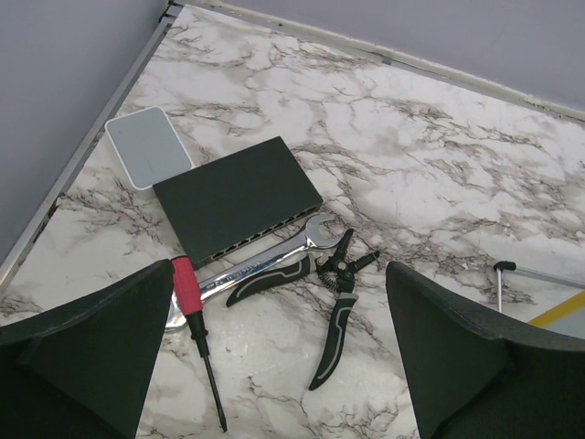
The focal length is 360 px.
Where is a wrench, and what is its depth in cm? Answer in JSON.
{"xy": [309, 238], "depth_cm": 40.0}
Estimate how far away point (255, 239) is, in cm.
39.0
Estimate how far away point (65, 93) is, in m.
0.405
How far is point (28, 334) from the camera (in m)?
0.073
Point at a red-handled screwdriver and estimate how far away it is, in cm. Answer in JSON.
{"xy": [187, 292], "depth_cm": 33.4}
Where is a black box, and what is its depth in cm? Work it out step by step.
Pixel: (222, 205)
Endpoints: (173, 228), (299, 166)
Size in pixels = √((299 - 173)² + (228 - 166)²) = 140 px
True size ≈ 15.5 cm
Depth = focal length · true size / size in pixels = 360 · 15.5 / 140 = 39.9 cm
